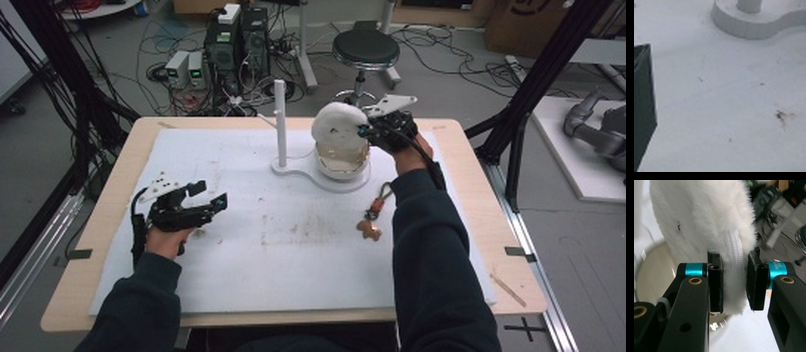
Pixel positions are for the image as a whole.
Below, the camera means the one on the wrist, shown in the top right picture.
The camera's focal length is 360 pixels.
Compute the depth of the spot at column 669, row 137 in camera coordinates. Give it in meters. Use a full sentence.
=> The spot at column 669, row 137 has a depth from the camera of 0.203 meters.
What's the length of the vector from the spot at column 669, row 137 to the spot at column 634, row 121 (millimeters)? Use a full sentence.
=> From the spot at column 669, row 137 to the spot at column 634, row 121 it is 115 millimeters.
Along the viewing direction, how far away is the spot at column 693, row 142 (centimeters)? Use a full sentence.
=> The estimated depth of the spot at column 693, row 142 from the camera is 20.4 centimeters.
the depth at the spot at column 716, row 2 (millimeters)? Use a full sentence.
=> Along the camera's viewing axis, the spot at column 716, row 2 is 301 millimeters out.
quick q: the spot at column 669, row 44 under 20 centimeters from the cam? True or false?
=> false
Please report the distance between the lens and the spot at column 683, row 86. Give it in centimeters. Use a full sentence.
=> Relative to the camera, the spot at column 683, row 86 sits at a depth of 23.7 centimeters.
